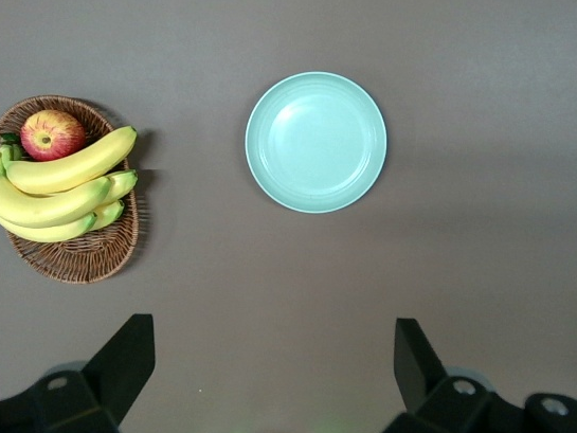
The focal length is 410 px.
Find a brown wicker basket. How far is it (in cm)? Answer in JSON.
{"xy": [89, 258], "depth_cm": 62.6}
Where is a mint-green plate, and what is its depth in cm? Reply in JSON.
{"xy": [314, 131], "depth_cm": 59.3}
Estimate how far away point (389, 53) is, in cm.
57.7
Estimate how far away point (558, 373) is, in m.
0.663
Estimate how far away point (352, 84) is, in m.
0.562
